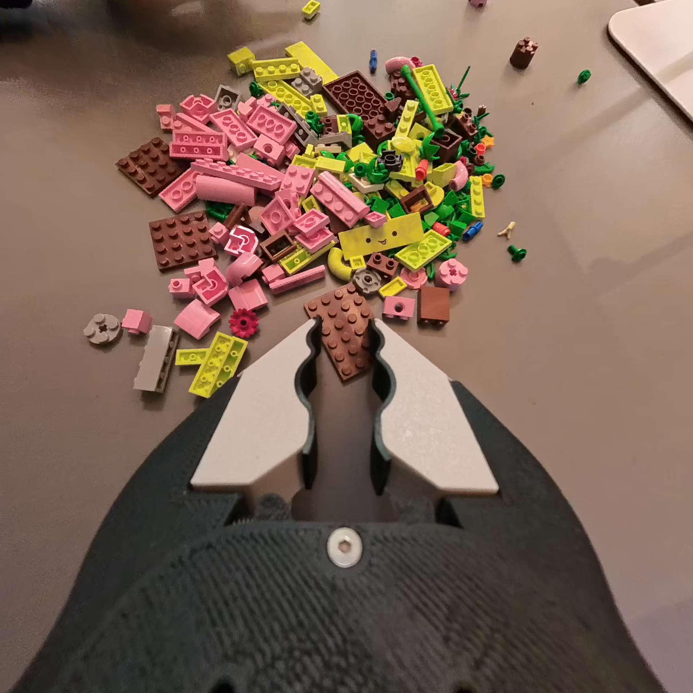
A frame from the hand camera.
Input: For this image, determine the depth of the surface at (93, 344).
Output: Around 14.9 centimetres.
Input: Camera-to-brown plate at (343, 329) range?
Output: It's 15.7 centimetres away.
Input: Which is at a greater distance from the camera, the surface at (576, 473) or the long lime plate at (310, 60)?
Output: The more distant is the long lime plate at (310, 60).
